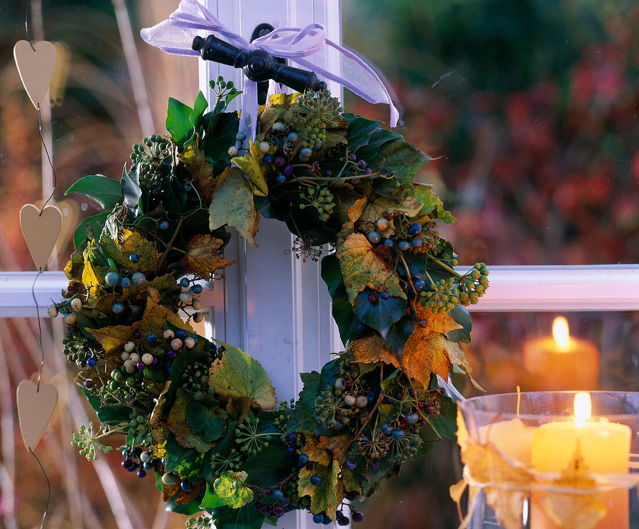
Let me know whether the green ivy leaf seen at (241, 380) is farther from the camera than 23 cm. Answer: Yes.
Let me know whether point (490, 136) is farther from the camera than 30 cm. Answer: Yes.
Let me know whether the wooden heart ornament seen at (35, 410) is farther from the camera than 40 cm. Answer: Yes.
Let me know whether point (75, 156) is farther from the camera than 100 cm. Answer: No.
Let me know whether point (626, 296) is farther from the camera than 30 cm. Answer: Yes.
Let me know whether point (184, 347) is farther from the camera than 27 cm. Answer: Yes.
